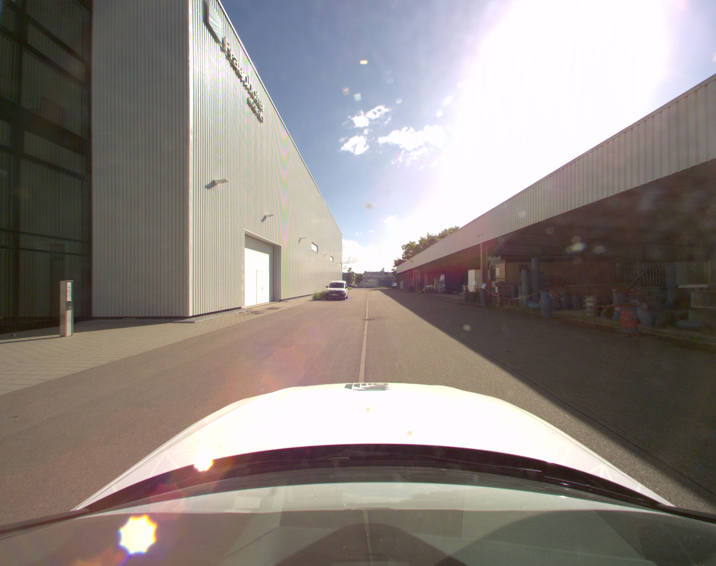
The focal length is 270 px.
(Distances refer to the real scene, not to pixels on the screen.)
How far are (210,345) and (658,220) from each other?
23375 millimetres

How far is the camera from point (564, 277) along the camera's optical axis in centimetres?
1814

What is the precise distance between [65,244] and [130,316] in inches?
151

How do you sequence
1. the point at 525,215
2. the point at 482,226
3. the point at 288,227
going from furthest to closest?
the point at 288,227 → the point at 482,226 → the point at 525,215

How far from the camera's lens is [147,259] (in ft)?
34.1

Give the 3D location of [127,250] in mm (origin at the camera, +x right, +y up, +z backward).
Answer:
(-9158, 1184, -10417)

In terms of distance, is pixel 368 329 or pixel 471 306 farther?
pixel 471 306

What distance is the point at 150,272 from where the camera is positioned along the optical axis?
10403 mm

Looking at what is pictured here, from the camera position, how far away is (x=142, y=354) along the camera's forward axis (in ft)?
18.1

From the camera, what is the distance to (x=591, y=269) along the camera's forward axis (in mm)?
18093

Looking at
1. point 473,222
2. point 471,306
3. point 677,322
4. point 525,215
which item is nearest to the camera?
point 677,322

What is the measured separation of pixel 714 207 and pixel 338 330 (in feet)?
62.2

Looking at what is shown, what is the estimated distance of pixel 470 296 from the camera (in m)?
17.1

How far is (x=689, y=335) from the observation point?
618 cm

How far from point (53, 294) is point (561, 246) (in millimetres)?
34396

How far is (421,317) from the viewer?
38.1ft

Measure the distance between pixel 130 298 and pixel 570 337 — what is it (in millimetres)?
14751

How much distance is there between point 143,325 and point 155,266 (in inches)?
95.5

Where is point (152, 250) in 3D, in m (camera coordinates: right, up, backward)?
(-8.15, 1.18, -10.38)

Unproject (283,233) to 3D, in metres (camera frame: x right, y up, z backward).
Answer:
(-6.49, 3.84, -21.87)

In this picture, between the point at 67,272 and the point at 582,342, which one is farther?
the point at 67,272

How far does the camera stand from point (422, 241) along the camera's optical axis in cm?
7567

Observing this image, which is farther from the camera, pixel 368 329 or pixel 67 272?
pixel 67 272
